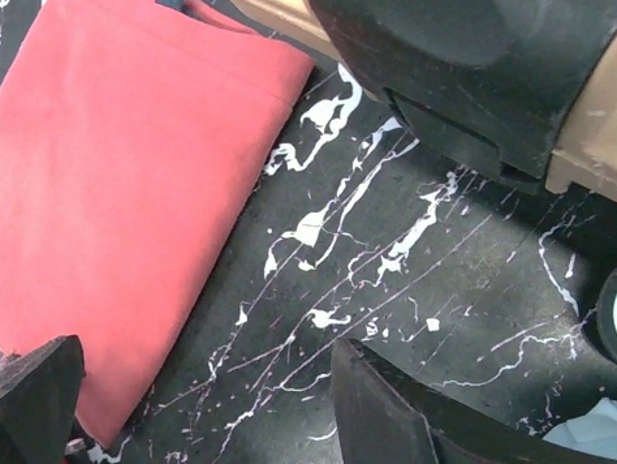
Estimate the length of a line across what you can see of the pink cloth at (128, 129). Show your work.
Real span ≈ 24.4 cm
Edge pixels: (17, 353), (193, 1)
Apparent span = sqrt((193 - 17)^2 + (353 - 1)^2) = 394 px
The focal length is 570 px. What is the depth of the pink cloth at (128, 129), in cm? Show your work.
Distance = focal length * real span / apparent span = 570 * 24.4 / 394 = 35.3 cm
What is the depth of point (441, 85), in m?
0.103
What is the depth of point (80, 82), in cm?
34.0
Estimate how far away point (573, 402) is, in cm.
24.8
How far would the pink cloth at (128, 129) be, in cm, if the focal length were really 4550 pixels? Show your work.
Distance = focal length * real span / apparent span = 4550 * 24.4 / 394 = 281.8 cm
